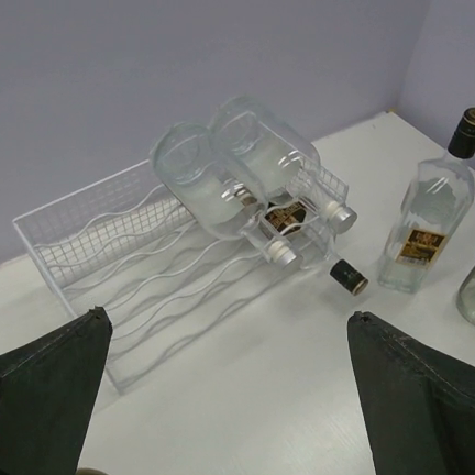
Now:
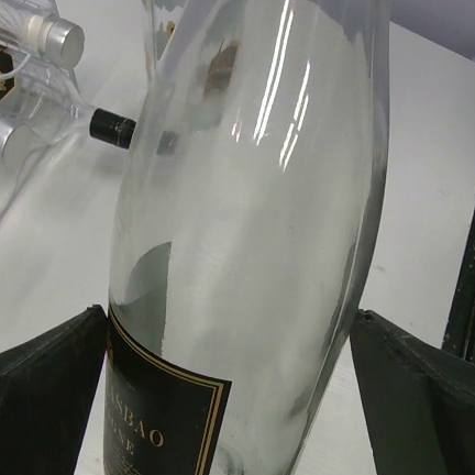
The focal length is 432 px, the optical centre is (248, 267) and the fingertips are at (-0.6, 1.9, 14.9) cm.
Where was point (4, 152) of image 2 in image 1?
[285, 267]
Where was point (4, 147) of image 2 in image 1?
[287, 265]
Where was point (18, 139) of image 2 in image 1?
[295, 263]
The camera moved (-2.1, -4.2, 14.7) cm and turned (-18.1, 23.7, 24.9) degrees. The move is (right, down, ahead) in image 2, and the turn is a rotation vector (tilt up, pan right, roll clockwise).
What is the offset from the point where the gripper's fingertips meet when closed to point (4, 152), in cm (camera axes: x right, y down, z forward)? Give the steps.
Match in image 1: (285, 267)
Lens distortion: small
Corrected for the turn = (285, 267) rotated by (18.1, -23.7, -24.9) degrees = (66, 149)
Parallax in x = 66 - 4 = 62 px
Pixels from centre = 66 - 248 = -182 px
Depth = (focal length × move right - pixels from centre × move ahead) / parallax = (432 × (-2.1) - (-182) × 14.7) / 62 = (-907.2 - (-2675.4)) / 62 = 1768.2 / 62 = 28.5 cm
Right of the camera ≈ -16.2 cm
Down from the camera ≈ -7.7 cm
From the fingertips = (right, down, depth) - fingertips = (-16.2, -7.7, 28.5) - (-0.6, 1.9, 14.9) = (-15.6, -9.6, 13.6) cm
Between the fingers? no
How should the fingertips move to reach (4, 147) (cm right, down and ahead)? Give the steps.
Match in image 1: (287, 265)
Lens distortion: small
Corrected for the turn = (287, 265) rotated by (18.1, -23.7, -24.9) degrees = (67, 146)
Parallax in x = 67 - 4 = 63 px
Pixels from centre = 67 - 248 = -181 px
Depth = (focal length × move right - pixels from centre × move ahead) / parallax = (432 × (-2.1) - (-181) × 14.7) / 63 = (-907.2 - (-2660.7)) / 63 = 1753.5 / 63 = 27.8 cm
Right of the camera ≈ -15.9 cm
Down from the camera ≈ -7.8 cm
From the fingertips = (right, down, depth) - fingertips = (-15.9, -7.8, 27.8) - (-0.6, 1.9, 14.9) = (-15.3, -9.7, 12.9) cm
Between the fingers? no
